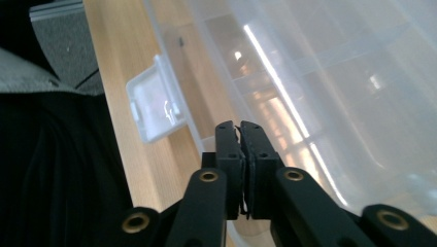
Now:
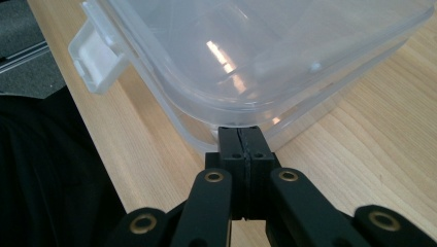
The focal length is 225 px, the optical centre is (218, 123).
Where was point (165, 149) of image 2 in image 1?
hidden
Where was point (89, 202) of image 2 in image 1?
[103, 216]
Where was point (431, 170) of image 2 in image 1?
out of view
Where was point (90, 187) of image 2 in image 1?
[106, 201]
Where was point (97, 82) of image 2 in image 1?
[149, 133]
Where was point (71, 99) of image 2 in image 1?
[103, 103]
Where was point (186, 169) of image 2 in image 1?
hidden
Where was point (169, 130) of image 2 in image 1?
hidden
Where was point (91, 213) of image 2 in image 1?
[103, 227]
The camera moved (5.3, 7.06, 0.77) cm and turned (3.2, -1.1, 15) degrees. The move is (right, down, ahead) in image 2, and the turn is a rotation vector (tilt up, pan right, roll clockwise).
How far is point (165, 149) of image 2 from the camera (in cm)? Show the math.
Match in image 1: hidden, so can't triangulate
Depth ≈ 23.7 cm
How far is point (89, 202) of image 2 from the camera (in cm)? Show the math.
Match in image 1: (103, 216)
Lens distortion: small
With the camera's turn undone = (103, 216) rotated by (-3.2, 1.1, -15) degrees = (135, 257)
Shift in y = 257 - 202 = 55 px
Pixels from centre = 257 - 123 = 134 px
Depth = (focal length · move down - pixels from centre · move ahead) / shift = (225 · 7.06 - 134 · 0.77) / 55 = (1588.5 - 103.18) / 55 = 1485.32 / 55 = 27.0 cm
